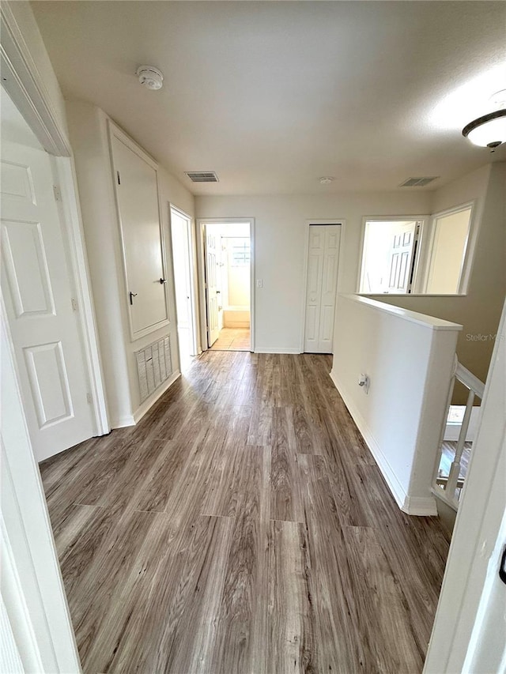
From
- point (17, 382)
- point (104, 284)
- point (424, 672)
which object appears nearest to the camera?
point (17, 382)

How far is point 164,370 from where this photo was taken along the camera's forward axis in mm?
3160

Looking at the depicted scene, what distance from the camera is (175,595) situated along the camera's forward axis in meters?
1.16

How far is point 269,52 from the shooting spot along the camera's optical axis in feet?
4.66

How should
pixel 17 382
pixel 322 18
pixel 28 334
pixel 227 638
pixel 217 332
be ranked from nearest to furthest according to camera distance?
pixel 17 382 < pixel 227 638 < pixel 322 18 < pixel 28 334 < pixel 217 332

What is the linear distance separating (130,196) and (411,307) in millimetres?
3235

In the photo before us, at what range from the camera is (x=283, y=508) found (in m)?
1.58

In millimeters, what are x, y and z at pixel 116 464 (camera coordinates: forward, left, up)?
(1959, 976, -911)

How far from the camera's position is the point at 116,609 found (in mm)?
1117

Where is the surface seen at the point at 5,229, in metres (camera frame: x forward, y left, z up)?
(1.62, 1.47, 0.64)

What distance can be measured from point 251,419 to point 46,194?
7.48 feet

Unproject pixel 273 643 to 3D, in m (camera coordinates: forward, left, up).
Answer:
(1.02, -0.08, -1.14)

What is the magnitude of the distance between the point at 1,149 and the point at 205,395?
2.44 metres

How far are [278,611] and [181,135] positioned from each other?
3.12 metres

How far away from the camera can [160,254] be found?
300 centimetres

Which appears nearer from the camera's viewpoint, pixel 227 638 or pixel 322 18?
pixel 227 638

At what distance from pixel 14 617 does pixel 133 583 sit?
2.88 ft

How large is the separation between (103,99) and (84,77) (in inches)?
8.2

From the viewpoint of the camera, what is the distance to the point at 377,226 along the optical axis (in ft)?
18.8

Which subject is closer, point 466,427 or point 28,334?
point 466,427

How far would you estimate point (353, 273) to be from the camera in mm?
4246

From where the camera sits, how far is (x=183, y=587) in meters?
1.19

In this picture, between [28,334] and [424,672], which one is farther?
[28,334]
